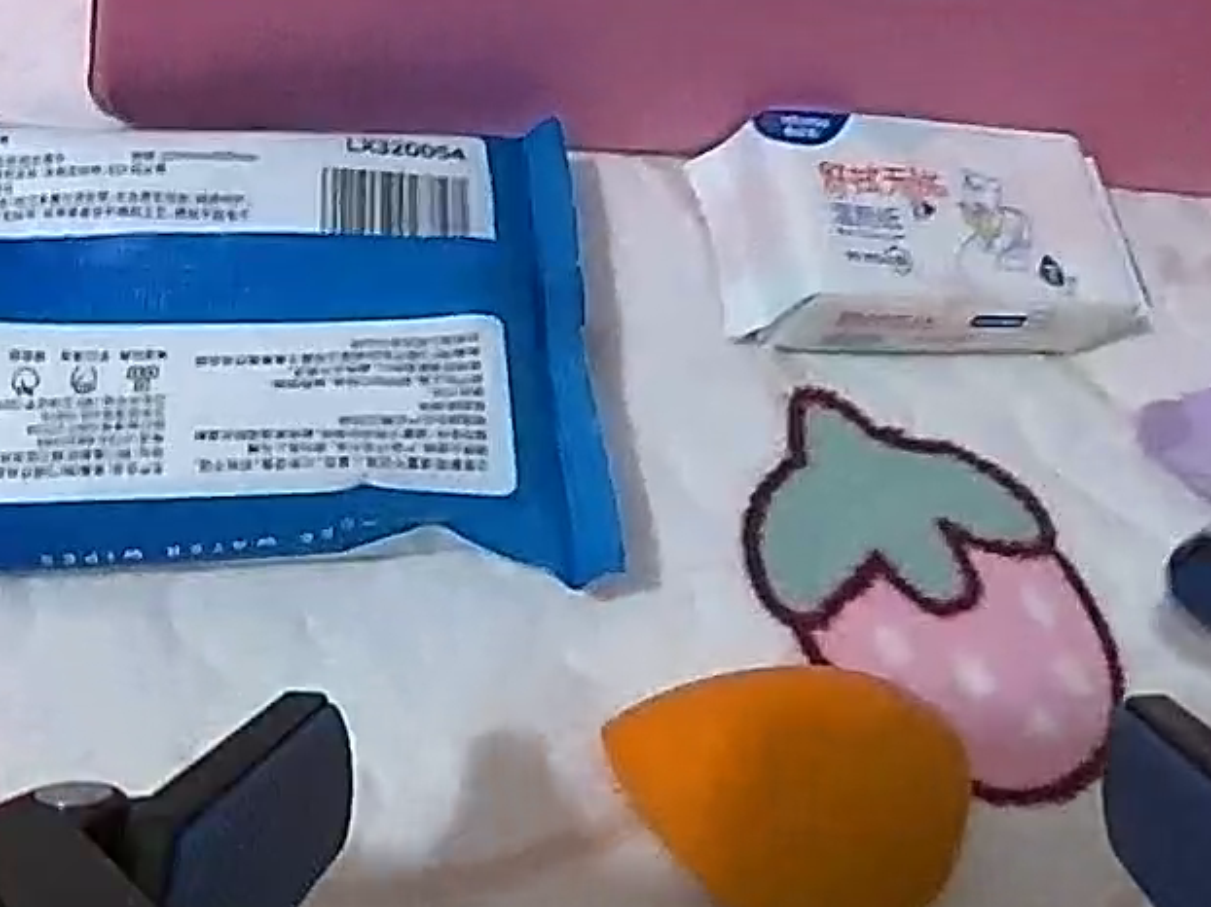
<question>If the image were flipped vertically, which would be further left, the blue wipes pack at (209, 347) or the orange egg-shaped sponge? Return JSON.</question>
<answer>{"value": "the blue wipes pack"}</answer>
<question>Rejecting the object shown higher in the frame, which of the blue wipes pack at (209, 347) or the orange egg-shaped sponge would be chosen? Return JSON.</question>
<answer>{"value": "the orange egg-shaped sponge"}</answer>
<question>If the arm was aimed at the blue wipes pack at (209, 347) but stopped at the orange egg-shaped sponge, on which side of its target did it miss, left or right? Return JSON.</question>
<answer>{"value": "right"}</answer>
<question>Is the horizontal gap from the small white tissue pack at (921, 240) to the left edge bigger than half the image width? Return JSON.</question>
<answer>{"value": "yes"}</answer>
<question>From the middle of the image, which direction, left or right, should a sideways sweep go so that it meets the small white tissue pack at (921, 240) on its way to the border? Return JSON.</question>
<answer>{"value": "right"}</answer>
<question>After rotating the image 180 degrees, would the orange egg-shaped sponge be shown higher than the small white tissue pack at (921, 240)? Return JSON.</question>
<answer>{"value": "yes"}</answer>
